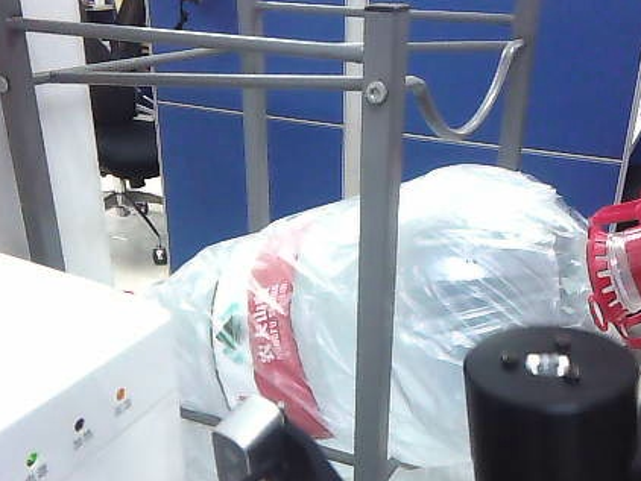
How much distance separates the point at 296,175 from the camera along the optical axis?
71.21 inches

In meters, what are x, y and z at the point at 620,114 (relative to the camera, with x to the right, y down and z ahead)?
(0.616, -0.258, 1.414)

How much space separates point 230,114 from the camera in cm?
183.4

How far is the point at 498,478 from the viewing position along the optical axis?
244 millimetres

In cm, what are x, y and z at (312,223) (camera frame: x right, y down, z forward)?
(-0.7, -1.5, 62.3)

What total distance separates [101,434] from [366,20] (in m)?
0.26

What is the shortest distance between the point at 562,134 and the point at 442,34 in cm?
38.6

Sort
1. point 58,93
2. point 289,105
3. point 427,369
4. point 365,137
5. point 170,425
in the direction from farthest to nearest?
point 289,105 > point 58,93 > point 427,369 > point 365,137 > point 170,425

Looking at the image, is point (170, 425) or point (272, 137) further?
point (272, 137)

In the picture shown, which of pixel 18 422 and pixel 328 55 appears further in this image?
pixel 328 55

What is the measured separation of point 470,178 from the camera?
1.864 feet

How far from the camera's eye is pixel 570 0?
1400 millimetres

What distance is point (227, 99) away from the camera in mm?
1827

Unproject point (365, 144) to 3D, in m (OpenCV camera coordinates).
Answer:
(0.027, -0.057, 0.415)

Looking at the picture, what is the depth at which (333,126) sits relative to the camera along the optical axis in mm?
1709

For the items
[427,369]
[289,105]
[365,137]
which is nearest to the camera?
[365,137]

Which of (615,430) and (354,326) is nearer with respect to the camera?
(615,430)

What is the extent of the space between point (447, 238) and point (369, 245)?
0.327 feet

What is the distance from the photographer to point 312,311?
0.56m

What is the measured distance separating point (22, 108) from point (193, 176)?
1413 mm

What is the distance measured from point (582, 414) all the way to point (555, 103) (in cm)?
135.7

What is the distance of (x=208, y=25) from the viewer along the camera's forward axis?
73.32 inches

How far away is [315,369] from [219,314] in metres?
0.12
